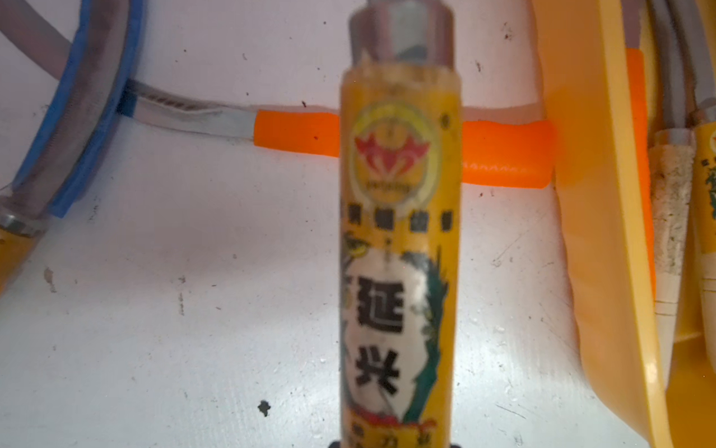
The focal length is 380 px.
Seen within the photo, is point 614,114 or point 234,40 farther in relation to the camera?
point 234,40

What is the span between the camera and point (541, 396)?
8.13 inches

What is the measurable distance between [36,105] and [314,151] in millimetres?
120

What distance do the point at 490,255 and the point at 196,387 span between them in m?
0.164

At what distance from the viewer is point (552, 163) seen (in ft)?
0.595

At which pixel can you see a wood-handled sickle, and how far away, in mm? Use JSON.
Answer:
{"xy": [396, 271], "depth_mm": 57}

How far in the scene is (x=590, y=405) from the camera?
0.210 meters

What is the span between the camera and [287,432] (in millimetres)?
193

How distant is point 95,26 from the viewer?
0.176m

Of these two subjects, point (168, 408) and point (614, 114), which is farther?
point (168, 408)

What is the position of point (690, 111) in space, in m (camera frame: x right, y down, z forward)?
(0.183, -0.058, 0.197)

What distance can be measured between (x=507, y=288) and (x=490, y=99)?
0.314 ft

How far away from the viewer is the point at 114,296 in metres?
0.183

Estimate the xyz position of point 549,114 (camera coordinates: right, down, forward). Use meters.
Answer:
(0.099, -0.052, 0.189)

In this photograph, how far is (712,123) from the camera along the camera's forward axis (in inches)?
7.33

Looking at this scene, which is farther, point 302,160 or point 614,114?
point 302,160

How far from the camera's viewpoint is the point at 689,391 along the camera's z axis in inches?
7.57

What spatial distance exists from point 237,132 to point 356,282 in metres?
0.145
